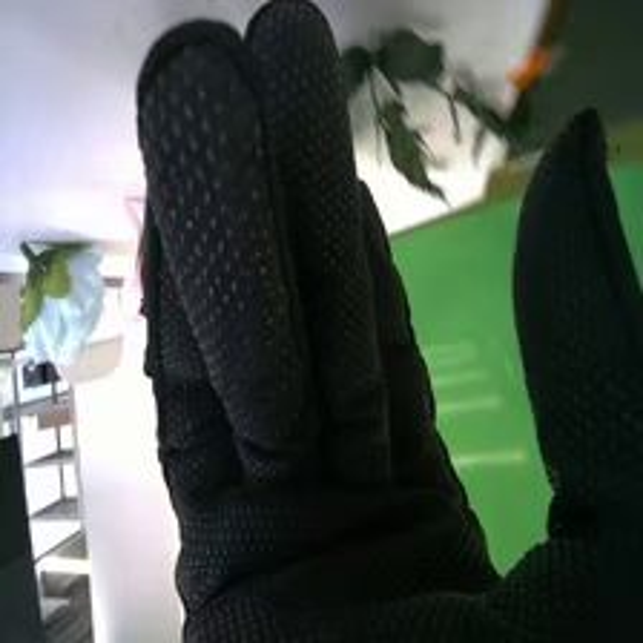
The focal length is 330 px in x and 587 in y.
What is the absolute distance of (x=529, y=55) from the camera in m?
0.131

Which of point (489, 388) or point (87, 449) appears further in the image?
point (87, 449)

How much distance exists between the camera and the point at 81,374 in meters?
2.543

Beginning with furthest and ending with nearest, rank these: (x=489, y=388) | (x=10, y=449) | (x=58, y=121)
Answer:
(x=489, y=388) → (x=10, y=449) → (x=58, y=121)

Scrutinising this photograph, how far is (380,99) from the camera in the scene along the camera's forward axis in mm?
133

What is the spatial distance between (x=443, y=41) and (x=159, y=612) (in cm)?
358.8

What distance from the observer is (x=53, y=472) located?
151.64 inches

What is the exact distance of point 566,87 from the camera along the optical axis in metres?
0.161

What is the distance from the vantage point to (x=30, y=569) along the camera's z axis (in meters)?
0.721

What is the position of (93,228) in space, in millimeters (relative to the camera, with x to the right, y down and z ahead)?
(-133, -30, 185)

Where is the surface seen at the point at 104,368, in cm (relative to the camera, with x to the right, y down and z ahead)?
(-179.5, 22.6, 262.7)

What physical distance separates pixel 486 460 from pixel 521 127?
1026 millimetres

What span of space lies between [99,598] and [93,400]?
108.2 cm

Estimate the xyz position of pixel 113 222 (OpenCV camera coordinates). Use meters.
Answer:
(-0.120, -0.031, 0.183)

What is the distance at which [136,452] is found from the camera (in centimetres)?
298.1

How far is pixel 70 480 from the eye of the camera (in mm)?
3853

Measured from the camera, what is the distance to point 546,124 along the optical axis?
0.192m

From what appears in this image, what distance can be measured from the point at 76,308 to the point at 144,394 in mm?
3178

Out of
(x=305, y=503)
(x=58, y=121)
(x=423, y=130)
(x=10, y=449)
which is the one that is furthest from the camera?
(x=10, y=449)

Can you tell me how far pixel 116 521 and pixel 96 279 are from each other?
355.4 centimetres

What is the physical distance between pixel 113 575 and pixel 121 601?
6.32 inches

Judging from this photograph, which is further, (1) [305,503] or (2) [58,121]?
(2) [58,121]
